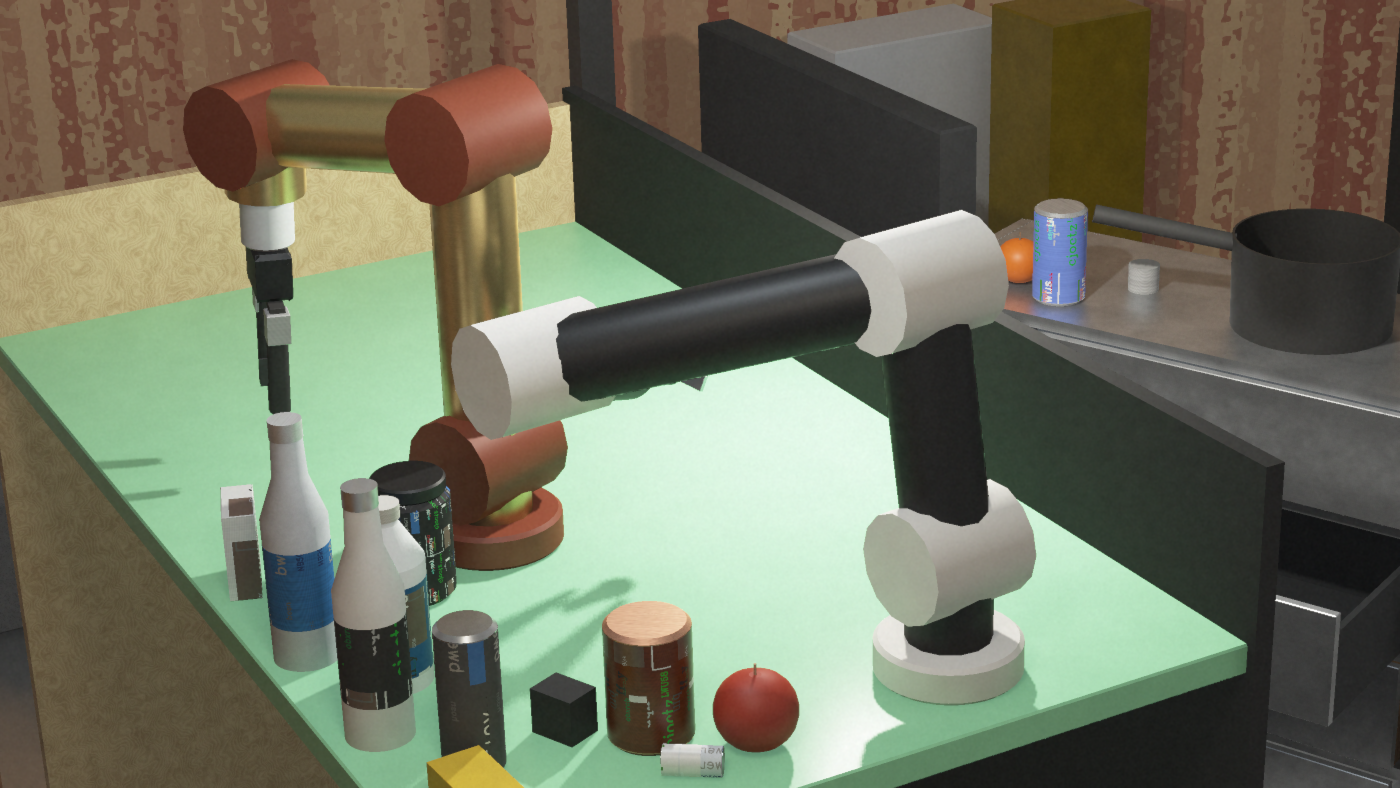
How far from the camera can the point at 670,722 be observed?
2128 mm

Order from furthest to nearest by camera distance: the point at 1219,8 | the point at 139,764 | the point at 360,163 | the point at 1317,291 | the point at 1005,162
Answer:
1. the point at 1219,8
2. the point at 1005,162
3. the point at 139,764
4. the point at 1317,291
5. the point at 360,163

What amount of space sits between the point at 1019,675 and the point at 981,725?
0.08 m

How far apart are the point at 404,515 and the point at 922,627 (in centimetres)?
48.7

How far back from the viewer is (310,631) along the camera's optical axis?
7.462 ft

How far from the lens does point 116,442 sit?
2764 millimetres

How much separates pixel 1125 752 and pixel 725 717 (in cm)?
55.2

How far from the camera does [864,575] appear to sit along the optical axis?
2.43m

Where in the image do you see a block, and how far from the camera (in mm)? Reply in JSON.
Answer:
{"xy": [564, 709], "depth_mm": 2146}

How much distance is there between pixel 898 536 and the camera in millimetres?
2176

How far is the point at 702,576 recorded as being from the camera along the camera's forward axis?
243.7 centimetres

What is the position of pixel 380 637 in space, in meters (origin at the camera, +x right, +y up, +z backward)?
(-0.262, -0.199, -2.118)

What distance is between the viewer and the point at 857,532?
8.247ft

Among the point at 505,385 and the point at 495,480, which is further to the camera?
the point at 495,480

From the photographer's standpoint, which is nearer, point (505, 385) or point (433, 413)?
point (505, 385)

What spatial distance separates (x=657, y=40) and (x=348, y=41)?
0.62 meters

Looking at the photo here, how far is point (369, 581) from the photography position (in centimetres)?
210.4

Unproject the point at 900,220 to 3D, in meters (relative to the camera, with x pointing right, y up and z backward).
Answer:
(0.281, 0.243, -3.627)

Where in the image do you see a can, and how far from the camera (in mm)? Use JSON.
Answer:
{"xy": [469, 683], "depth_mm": 2071}
